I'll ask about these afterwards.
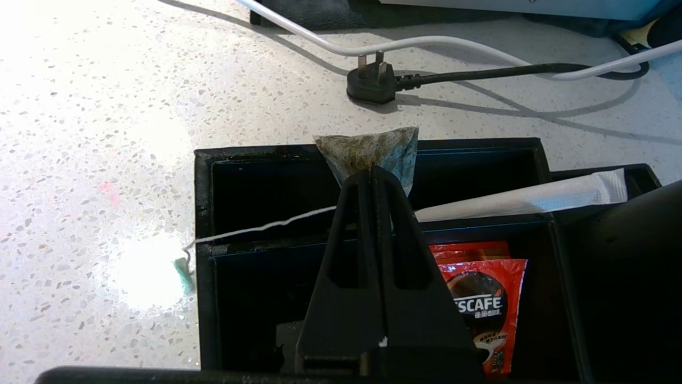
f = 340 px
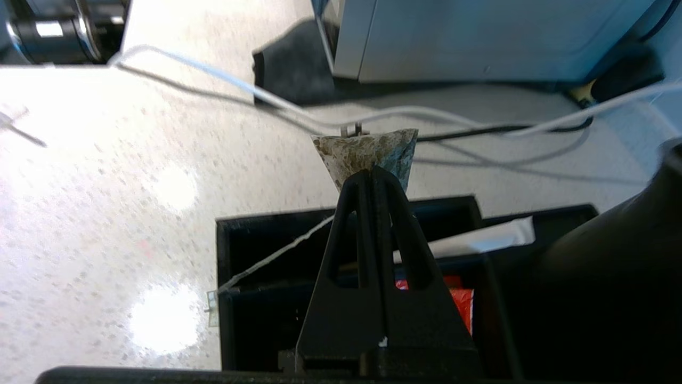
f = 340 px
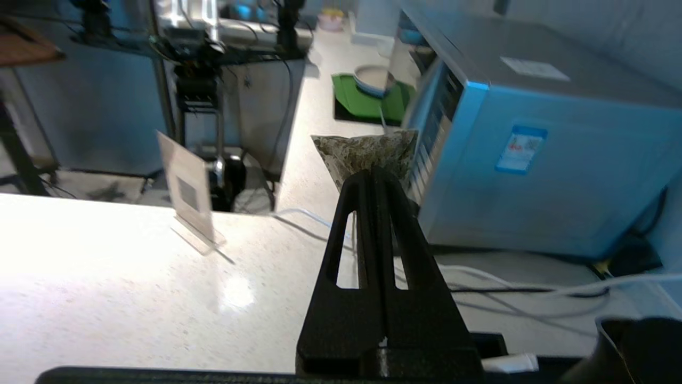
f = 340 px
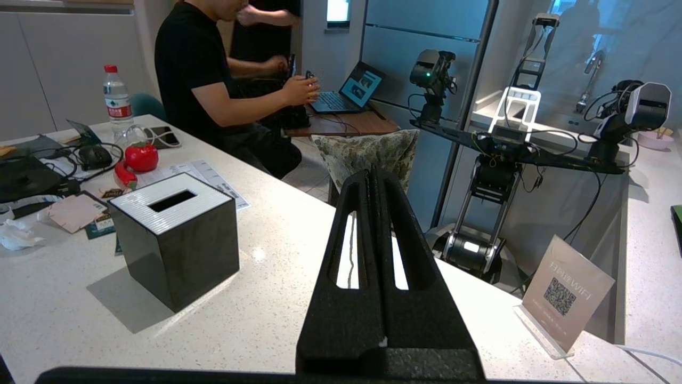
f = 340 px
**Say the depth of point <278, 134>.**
57.3 inches

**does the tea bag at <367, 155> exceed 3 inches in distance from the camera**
yes

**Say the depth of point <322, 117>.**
60.6 inches

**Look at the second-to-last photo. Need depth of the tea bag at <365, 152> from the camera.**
5.1 inches

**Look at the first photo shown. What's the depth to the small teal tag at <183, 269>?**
8.1 inches

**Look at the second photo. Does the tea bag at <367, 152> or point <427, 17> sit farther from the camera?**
point <427, 17>

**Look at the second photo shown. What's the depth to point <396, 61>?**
13.7 inches

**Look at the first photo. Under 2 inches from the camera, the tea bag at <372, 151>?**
no

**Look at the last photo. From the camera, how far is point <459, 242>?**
53.9 inches

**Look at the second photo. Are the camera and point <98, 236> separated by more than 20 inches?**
no

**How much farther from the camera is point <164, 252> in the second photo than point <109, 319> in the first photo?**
3.3 inches

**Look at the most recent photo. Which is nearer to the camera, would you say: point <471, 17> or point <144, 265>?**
point <144, 265>

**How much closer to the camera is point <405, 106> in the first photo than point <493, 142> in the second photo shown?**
3.7 inches

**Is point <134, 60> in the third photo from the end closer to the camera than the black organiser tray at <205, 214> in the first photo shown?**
no

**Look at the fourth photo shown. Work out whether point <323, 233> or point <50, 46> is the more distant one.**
point <50, 46>

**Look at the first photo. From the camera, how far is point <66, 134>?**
8.9 inches

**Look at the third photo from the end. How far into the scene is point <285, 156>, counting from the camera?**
13.3 inches

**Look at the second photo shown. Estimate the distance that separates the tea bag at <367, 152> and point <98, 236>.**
9.8 inches

